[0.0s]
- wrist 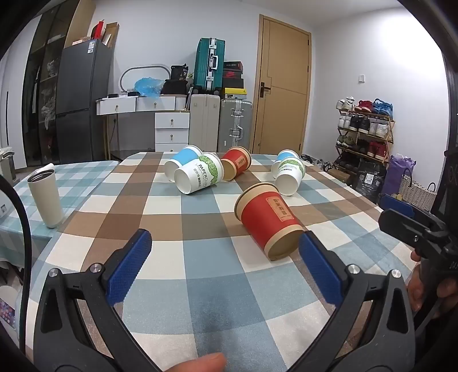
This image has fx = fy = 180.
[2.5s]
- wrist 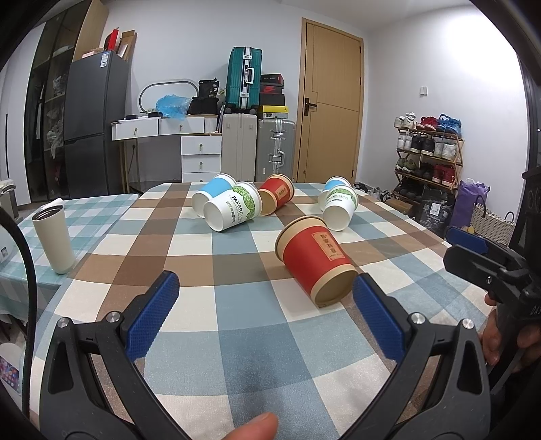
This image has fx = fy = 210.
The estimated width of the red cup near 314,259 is 2.3 inches.
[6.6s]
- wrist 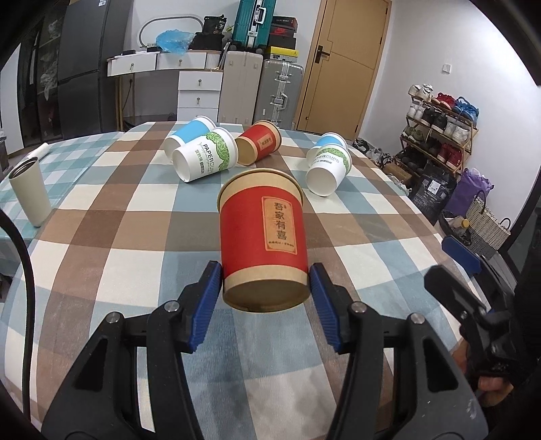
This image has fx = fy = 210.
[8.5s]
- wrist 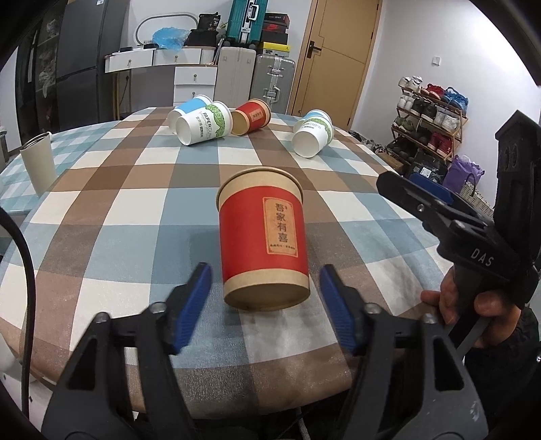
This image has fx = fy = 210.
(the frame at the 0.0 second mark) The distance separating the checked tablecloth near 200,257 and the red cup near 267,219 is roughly 3.6 inches.
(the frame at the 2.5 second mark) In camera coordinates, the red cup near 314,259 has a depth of 7.8 inches.
